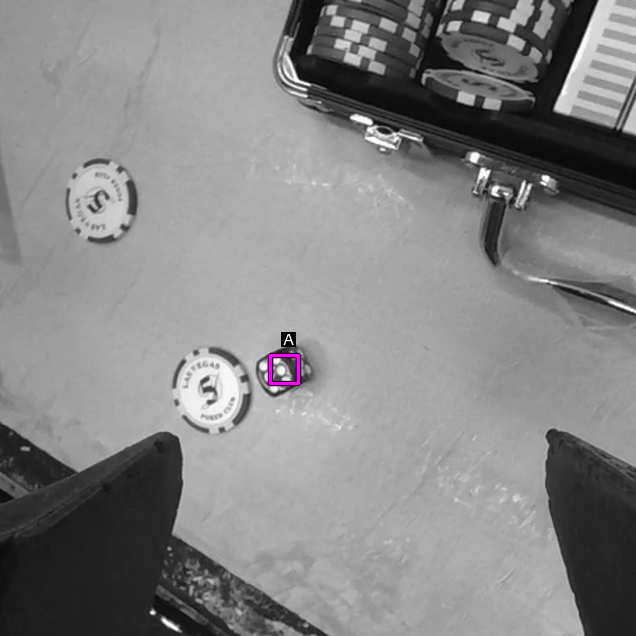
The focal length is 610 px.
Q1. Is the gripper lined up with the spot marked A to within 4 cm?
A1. no

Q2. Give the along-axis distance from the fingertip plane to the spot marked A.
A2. Around 8.2 cm forward.

